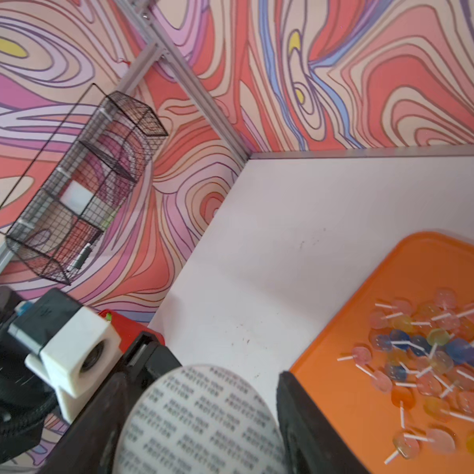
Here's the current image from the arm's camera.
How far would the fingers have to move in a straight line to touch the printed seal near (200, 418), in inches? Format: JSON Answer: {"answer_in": 0.8}
